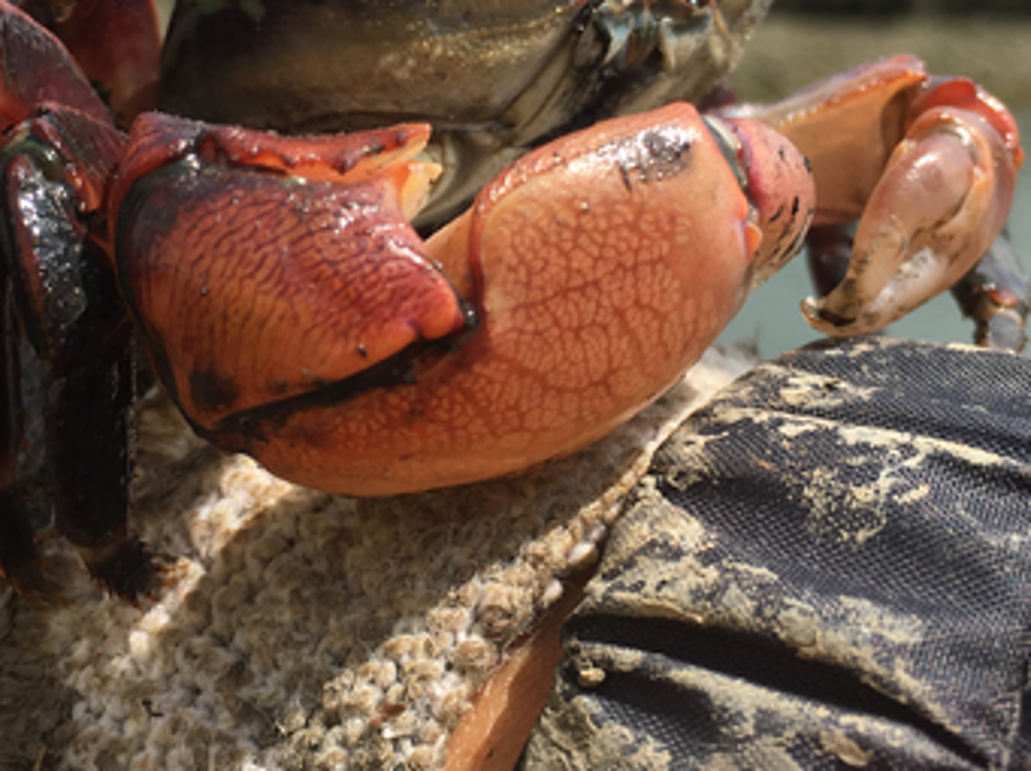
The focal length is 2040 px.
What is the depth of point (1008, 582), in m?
0.10
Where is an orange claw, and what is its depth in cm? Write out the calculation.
Pixel: (530, 306)
Endpoints: (228, 445), (808, 173)
Size in the image = √((808 - 228)² + (445 - 173)²) = 641 px
True size ≈ 3.1 cm
Depth = focal length · true size / size in the image = 2040 · 3.1 / 641 = 9.9 cm
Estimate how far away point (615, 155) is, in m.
0.10
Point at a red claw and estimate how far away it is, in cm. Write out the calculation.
Pixel: (902, 182)
Endpoints: (899, 318), (905, 55)
Size in the image = √((905 - 899)² + (318 - 55)²) = 263 px
True size ≈ 1.6 cm
Depth = focal length · true size / size in the image = 2040 · 1.6 / 263 = 12.4 cm
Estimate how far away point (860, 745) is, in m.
0.09
